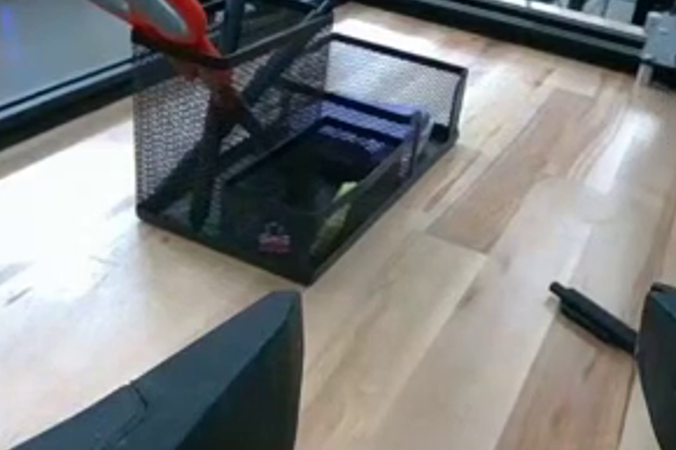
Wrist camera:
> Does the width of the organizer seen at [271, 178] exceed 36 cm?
No
